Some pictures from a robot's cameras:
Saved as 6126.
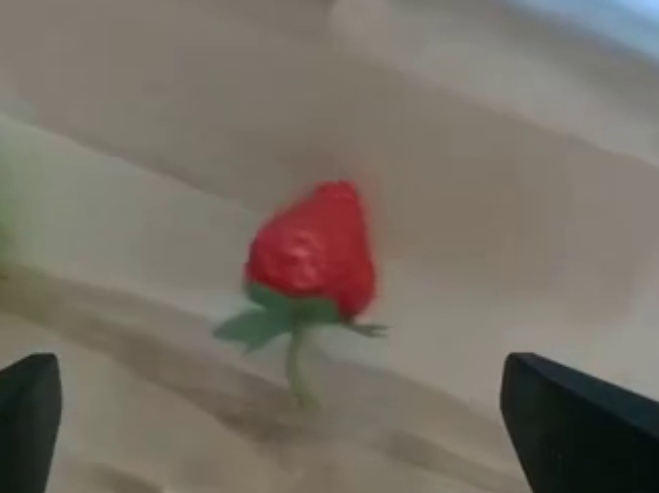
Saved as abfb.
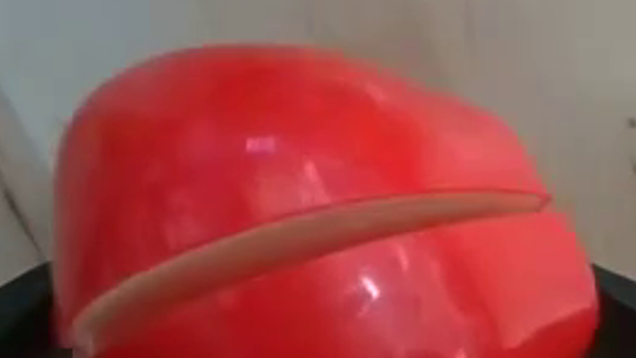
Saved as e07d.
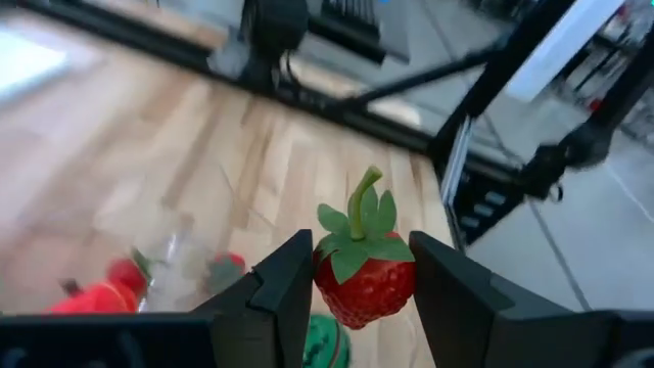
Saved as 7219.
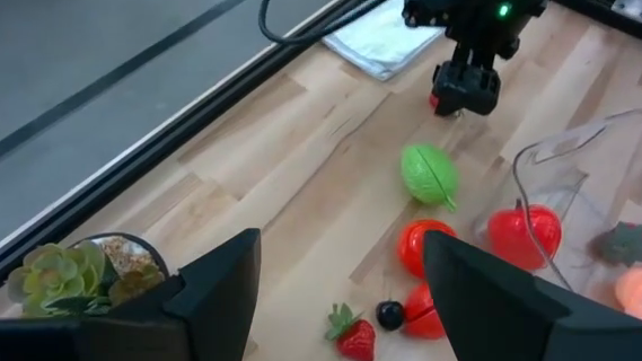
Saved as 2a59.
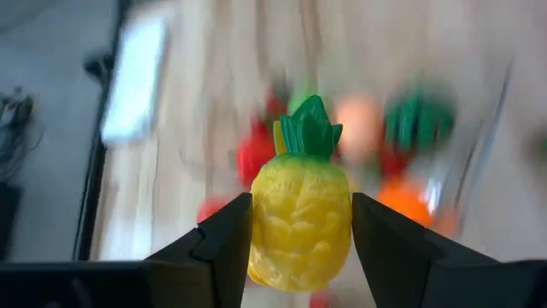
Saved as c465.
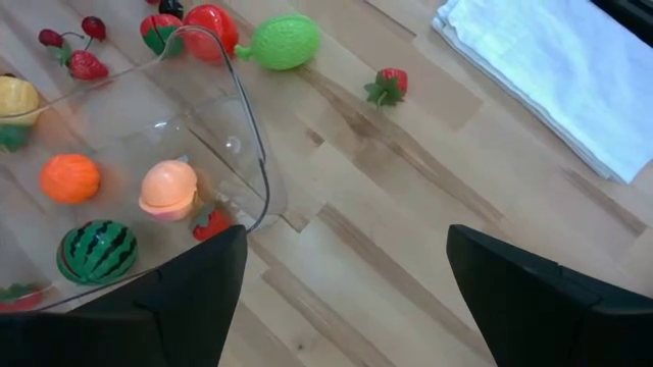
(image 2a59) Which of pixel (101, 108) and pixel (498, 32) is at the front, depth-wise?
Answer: I'd say pixel (498, 32).
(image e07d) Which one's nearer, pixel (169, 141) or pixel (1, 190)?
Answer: Closer: pixel (1, 190)
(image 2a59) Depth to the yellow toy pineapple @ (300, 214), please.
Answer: Roughly 9.7 centimeters.
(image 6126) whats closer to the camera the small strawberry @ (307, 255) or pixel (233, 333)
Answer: The small strawberry @ (307, 255) is nearer.
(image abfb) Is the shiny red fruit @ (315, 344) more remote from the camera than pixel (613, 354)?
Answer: no
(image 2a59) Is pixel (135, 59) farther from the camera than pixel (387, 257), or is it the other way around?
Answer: I'd go with pixel (135, 59).
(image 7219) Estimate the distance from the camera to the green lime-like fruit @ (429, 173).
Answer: Depth: 34.8 centimeters.
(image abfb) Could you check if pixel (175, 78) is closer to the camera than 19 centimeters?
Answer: yes
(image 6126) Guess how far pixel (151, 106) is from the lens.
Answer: 17.1 centimeters, roughly.
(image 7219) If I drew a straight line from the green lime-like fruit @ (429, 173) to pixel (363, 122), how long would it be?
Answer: My estimate is 11.4 centimeters.
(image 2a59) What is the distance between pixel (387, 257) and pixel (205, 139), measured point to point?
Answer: Roughly 36.6 centimeters in a straight line.
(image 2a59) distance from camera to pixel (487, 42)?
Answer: 28.6 centimeters from the camera.
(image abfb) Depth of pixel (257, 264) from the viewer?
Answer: Maybe 6.8 centimeters.
